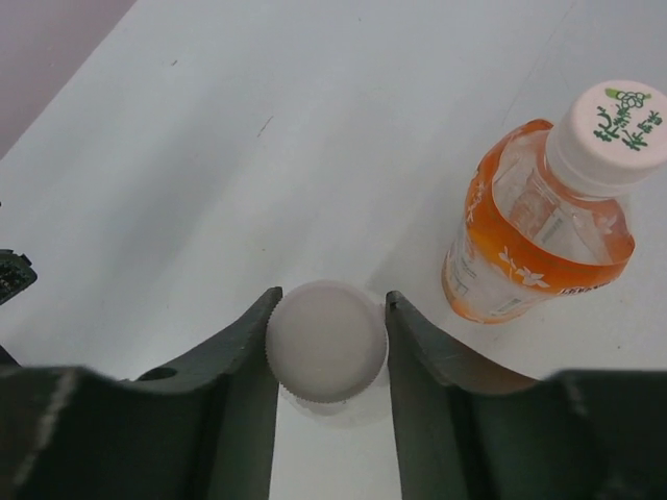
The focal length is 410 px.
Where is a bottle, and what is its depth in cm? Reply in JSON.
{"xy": [545, 233], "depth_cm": 14.6}
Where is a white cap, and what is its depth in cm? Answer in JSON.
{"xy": [606, 146], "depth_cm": 11.0}
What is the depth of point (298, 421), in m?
0.315
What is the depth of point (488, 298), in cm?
22.1
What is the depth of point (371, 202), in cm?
35.3
